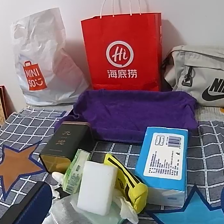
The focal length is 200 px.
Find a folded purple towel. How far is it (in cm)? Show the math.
Pixel: (136, 112)
Opposite edges: (67, 115), (195, 118)
Span in pixels = √((195 - 67)² + (118 - 115)²) = 128 px
Actual span ≈ 34.6 cm
Depth = focal length × actual span / span in pixels = 200 × 34.6 / 128 = 54.1 cm
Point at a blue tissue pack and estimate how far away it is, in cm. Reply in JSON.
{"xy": [163, 162], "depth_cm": 34.6}
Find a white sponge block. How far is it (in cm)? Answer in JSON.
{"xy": [96, 188], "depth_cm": 29.4}
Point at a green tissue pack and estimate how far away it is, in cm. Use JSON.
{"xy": [76, 170], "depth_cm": 30.4}
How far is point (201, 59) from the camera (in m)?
0.55
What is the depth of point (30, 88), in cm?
60.6
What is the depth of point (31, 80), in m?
0.58
